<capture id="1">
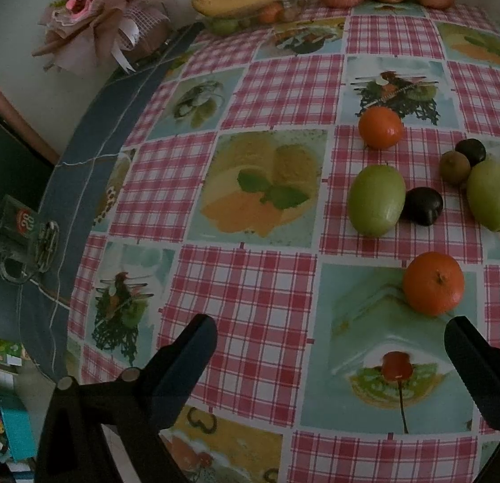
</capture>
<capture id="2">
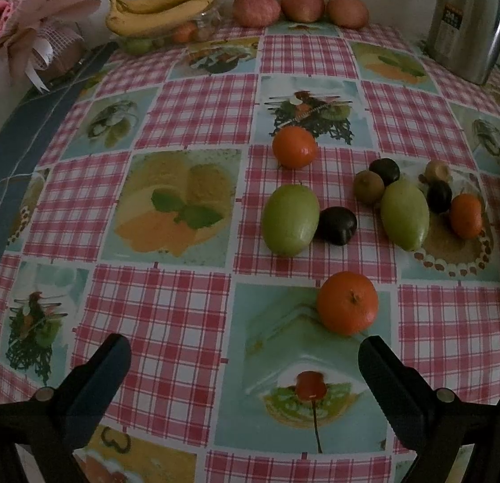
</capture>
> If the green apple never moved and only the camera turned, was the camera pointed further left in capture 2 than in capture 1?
No.
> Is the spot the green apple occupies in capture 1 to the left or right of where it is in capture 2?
Right.
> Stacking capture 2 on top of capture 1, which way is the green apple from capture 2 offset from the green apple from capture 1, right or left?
Left.
